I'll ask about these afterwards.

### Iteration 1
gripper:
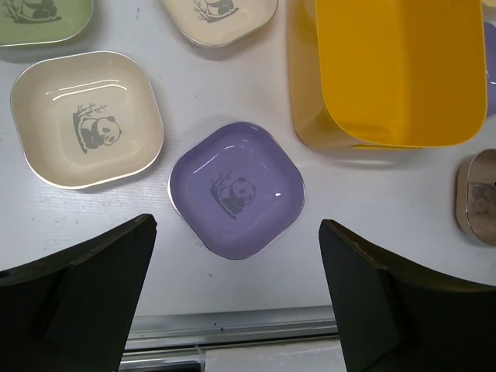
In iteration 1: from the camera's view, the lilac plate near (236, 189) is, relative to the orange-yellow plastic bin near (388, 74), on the left.
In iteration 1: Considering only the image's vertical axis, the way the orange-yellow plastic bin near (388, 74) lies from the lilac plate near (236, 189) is up.

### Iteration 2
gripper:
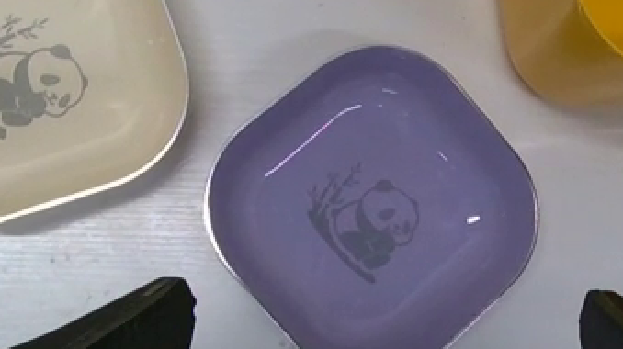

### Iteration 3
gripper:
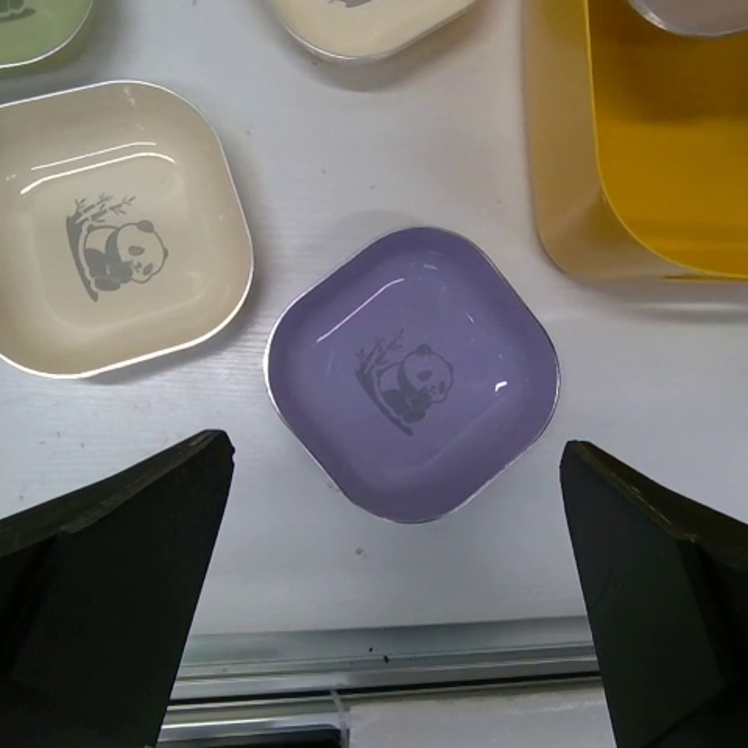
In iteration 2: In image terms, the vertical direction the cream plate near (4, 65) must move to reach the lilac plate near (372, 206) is down.
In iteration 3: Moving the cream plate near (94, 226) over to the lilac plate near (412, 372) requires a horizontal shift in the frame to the right.
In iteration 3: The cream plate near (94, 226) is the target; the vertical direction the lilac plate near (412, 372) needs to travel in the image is up.
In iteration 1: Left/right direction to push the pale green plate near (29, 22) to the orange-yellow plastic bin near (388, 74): right.
